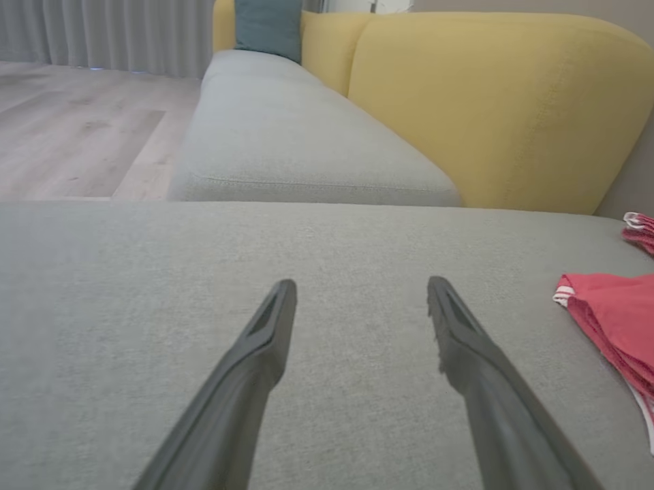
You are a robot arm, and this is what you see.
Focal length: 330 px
Of point (x=365, y=62) and point (x=542, y=132), which one is farther from the camera? Reply in plain English. Between point (x=542, y=132) and point (x=365, y=62), the more distant from the lens is point (x=365, y=62).
Guess how far point (x=110, y=207) is from the lens. (in mm) Reply in plain English. The camera's distance to point (x=110, y=207) comes out to 367 millimetres.
Find the distance between point (x=22, y=329) and the camera. (in mm) Reply in plain English. The distance from the camera to point (x=22, y=329) is 209 millimetres.
As seen in the photo, which lies farther from the camera: point (x=58, y=182) or point (x=165, y=271)? Reply in plain English. Between point (x=58, y=182) and point (x=165, y=271), the greater distance from the camera belongs to point (x=58, y=182).
From this vantage point, how far off is point (x=54, y=180) in mm? Reply in plain English. The camera sees point (x=54, y=180) at a depth of 1204 millimetres.
